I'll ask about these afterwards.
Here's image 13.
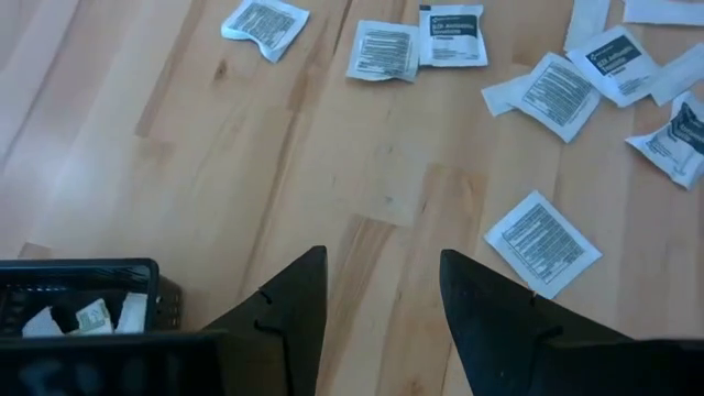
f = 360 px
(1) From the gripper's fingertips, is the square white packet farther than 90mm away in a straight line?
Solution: Yes.
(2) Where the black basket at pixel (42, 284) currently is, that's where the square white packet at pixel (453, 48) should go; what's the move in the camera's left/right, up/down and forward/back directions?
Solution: 270mm left, then 167mm down, then 46mm back.
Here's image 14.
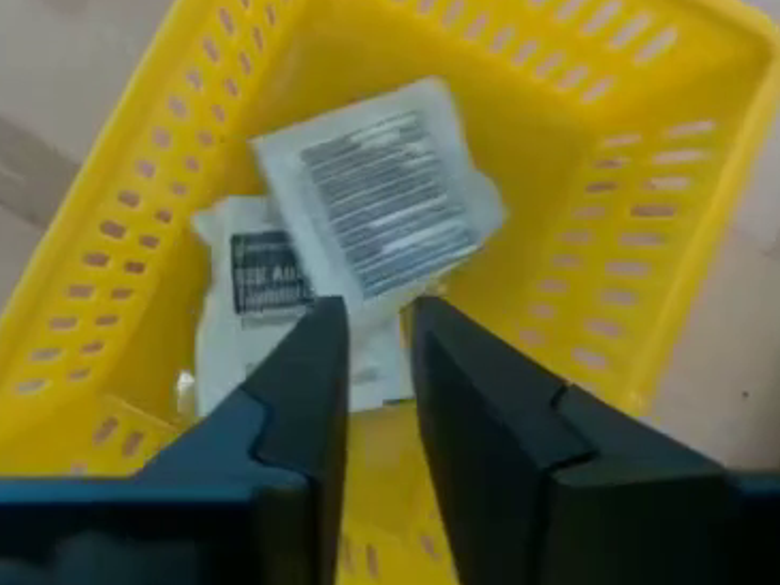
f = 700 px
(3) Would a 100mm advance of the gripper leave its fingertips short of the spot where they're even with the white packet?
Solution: No.
